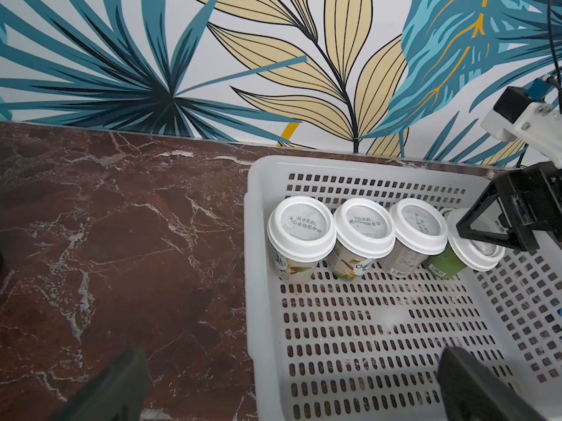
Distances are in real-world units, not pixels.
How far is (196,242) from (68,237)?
137mm

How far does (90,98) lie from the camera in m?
0.475

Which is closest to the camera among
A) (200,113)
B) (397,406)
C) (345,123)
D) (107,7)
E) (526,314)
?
(397,406)

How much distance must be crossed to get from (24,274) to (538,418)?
398mm

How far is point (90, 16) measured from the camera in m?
0.403

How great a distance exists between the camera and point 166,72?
0.465m

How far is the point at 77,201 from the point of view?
1.269 ft

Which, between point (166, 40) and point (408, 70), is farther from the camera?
point (408, 70)

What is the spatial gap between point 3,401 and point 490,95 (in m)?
0.788

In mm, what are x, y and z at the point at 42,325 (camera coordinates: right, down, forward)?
(-214, 95, 293)

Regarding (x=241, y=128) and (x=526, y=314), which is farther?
(x=241, y=128)

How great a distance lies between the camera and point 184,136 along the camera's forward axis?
1.781 ft

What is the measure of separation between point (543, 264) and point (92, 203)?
0.531m

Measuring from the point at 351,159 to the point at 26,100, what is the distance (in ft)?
1.744

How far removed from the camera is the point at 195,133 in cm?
54.2

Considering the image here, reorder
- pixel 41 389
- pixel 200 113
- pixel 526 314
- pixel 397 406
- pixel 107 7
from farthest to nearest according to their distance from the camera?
pixel 200 113 > pixel 107 7 > pixel 526 314 > pixel 397 406 > pixel 41 389

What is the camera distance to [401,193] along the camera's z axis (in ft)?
1.292

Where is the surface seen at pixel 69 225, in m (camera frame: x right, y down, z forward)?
(-0.241, 0.014, 0.363)

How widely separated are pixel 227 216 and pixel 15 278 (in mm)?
221

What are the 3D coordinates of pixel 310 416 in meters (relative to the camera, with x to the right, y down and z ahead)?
(0.027, 0.167, 0.281)

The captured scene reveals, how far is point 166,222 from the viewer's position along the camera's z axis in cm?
39.2

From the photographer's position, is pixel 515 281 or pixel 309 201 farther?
pixel 515 281

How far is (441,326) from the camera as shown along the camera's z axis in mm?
368
